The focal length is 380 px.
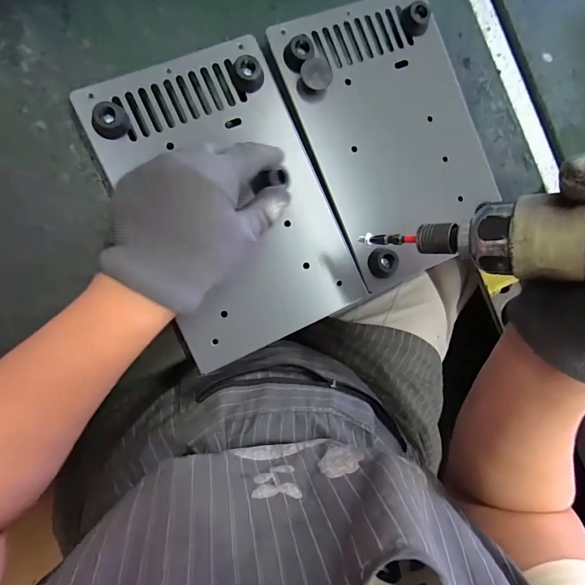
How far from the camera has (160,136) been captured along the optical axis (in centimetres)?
29.7

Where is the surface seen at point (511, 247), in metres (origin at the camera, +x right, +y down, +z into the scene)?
(0.106, -0.022, 0.183)

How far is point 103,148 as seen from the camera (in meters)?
0.29

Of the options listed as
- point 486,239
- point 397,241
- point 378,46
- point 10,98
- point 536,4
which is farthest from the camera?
point 536,4

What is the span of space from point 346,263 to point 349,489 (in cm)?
16.8

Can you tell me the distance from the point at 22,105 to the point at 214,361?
241 mm

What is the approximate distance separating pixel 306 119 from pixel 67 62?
0.615 feet

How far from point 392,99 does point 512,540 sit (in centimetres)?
35.4

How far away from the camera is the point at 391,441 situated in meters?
0.37

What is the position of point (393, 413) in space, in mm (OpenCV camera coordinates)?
(119, 141, 443)

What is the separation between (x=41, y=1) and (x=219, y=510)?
0.39 m

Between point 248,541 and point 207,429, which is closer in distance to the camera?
point 248,541

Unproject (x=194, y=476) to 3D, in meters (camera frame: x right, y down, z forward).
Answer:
(-0.060, 0.114, 0.238)

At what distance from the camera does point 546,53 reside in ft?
1.19

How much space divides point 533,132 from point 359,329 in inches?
10.89

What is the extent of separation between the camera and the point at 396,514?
0.18 metres

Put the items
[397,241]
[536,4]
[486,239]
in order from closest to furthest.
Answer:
[486,239] → [397,241] → [536,4]

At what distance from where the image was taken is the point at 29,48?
0.30m

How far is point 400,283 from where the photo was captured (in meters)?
0.51

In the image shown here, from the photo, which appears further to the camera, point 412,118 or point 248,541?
point 412,118

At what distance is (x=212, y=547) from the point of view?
0.20 m

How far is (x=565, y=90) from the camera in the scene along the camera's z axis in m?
0.37

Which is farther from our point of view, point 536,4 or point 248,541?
point 536,4
